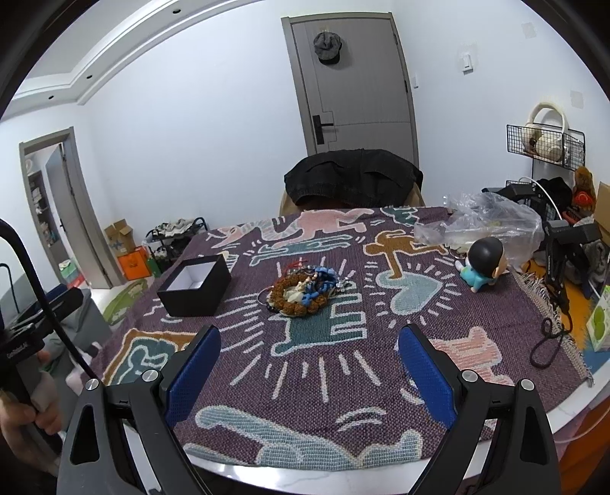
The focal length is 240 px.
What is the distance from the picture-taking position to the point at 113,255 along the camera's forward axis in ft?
6.751

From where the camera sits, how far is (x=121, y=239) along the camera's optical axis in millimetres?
1967

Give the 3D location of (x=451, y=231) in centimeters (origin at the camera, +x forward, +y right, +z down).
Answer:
(35.2, 24.8, -5.3)

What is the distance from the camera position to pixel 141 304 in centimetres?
41.5

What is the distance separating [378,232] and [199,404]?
496 mm

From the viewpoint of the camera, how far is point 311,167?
0.823 meters

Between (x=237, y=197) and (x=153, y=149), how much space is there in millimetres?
989

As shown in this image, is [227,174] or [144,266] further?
[144,266]

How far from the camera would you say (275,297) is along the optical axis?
35.8 centimetres

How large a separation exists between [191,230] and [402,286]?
1.923 metres

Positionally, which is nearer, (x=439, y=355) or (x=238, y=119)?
(x=439, y=355)

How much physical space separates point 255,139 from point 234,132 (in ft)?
0.619

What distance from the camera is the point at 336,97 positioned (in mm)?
1438

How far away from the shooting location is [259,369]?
10.65 inches

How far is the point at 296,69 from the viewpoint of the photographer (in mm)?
1316

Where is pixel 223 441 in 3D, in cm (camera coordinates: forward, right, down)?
(18.4, -9.1, 19.2)

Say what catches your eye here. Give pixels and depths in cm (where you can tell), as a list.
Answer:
- patterned cloth (342, 342): 28.3 cm
- clear plastic bag (484, 223)
- small doll (481, 266): 27.8 cm
- black cord (548, 334)
- dark jacket (353, 179): 78.4 cm

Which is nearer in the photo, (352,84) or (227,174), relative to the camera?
(352,84)
